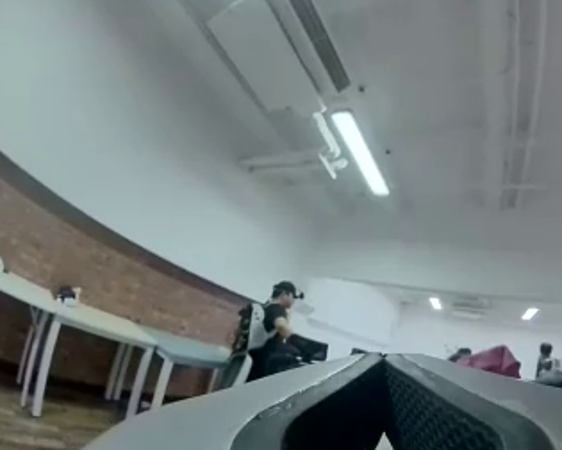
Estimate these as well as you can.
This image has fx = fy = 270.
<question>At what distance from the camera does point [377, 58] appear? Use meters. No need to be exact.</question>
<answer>2.14</answer>
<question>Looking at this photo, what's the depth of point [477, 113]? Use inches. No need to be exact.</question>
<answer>82</answer>
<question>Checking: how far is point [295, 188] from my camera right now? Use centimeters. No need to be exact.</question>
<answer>421</answer>
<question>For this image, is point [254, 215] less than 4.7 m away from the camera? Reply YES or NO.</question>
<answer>YES</answer>
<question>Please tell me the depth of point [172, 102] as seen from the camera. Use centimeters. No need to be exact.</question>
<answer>272</answer>
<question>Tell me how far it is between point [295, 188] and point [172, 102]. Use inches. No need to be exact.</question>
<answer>83</answer>
